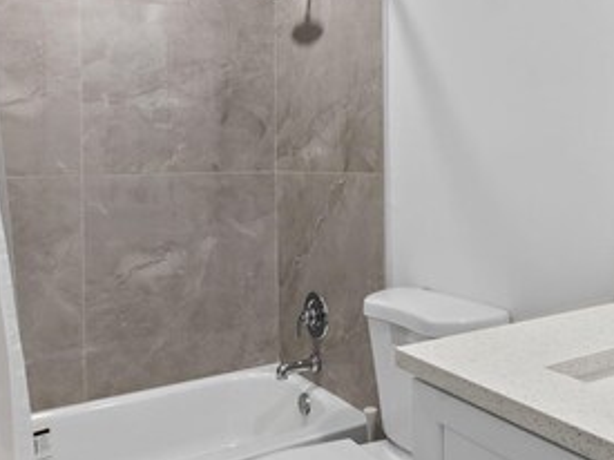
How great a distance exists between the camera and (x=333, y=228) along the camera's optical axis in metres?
2.25

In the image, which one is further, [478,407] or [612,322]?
[612,322]

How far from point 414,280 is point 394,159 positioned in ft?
1.24

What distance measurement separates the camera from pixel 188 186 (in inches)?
97.9

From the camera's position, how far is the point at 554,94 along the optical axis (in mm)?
1357

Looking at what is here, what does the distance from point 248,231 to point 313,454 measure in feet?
3.54

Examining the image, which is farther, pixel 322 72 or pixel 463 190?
pixel 322 72

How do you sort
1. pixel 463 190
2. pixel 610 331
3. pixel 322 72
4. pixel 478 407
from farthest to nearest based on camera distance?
pixel 322 72 > pixel 463 190 > pixel 610 331 > pixel 478 407

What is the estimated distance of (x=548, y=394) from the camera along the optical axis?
79 cm

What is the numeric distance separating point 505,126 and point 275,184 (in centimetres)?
128

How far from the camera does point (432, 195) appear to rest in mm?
1803

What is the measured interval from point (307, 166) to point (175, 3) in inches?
30.5

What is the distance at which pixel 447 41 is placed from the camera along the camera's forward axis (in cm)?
168

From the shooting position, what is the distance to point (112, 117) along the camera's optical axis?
7.65ft

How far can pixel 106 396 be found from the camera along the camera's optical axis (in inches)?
95.0

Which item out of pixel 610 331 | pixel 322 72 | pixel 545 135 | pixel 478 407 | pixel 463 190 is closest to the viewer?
pixel 478 407

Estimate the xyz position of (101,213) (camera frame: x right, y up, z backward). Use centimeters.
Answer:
(-69, 7, -235)

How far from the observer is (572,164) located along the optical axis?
4.36 ft

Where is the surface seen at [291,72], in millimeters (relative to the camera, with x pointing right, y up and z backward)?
(-50, 621, -2457)

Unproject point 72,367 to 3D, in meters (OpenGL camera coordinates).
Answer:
(-0.77, -0.44, -2.36)

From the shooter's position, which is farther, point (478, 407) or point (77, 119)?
point (77, 119)

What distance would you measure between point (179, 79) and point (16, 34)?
0.53m

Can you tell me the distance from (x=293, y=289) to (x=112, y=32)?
1.15 meters
